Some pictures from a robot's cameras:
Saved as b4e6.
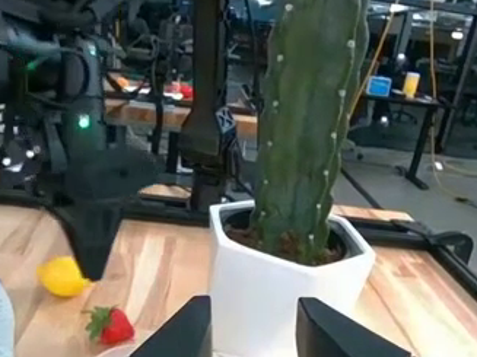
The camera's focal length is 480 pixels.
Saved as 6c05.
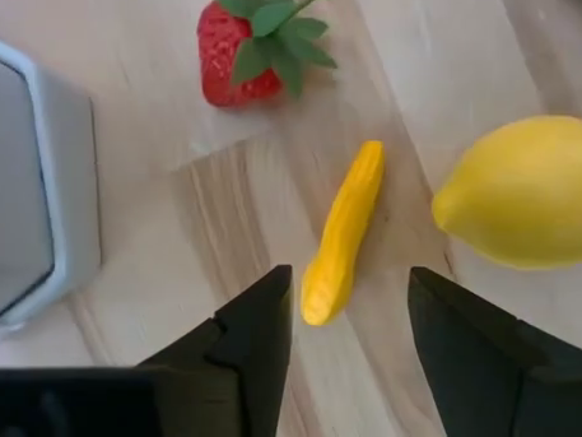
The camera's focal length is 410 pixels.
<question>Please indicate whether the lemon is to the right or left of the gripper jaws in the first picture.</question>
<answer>Left</answer>
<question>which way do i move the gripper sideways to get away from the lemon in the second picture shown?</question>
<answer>Left</answer>
